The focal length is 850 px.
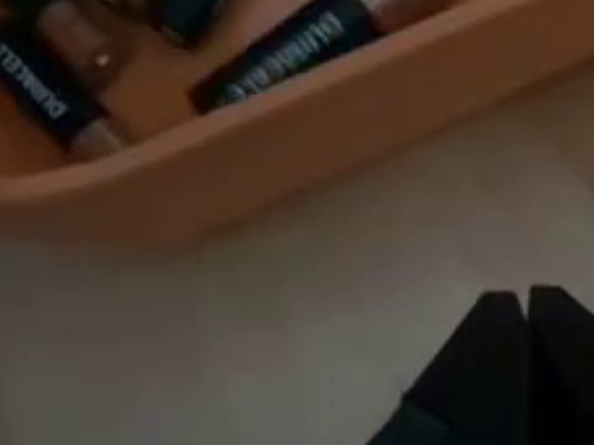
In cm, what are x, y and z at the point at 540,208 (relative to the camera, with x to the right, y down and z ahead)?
(4.2, -0.2, 14.3)

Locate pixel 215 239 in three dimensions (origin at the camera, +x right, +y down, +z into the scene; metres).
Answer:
(-0.013, 0.003, 0.151)

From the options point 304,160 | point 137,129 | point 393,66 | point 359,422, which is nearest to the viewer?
point 393,66

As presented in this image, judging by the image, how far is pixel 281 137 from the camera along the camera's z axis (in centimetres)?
10.5

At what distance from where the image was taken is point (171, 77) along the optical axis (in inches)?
6.31

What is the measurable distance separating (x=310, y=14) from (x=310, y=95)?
0.183 feet

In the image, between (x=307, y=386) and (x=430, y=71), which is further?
(x=307, y=386)

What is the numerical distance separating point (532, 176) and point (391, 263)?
2.9 centimetres

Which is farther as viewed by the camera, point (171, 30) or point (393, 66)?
point (171, 30)

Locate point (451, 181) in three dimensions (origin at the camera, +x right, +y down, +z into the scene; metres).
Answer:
(0.027, -0.007, 0.147)

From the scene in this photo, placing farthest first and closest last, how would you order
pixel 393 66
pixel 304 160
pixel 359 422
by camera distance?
pixel 359 422 > pixel 304 160 > pixel 393 66

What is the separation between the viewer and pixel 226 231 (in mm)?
151

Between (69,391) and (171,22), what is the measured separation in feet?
0.216

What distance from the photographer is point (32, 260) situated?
15.6cm

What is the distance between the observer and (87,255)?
6.09 inches

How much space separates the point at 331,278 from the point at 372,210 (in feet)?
0.045

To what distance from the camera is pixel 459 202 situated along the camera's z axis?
0.146 metres

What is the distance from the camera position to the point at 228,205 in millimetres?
124

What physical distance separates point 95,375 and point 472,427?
0.306 feet

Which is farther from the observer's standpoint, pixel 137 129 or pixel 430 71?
pixel 137 129

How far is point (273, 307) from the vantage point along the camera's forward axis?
0.480 feet

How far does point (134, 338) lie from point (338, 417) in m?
0.037

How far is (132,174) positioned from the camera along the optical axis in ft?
0.316
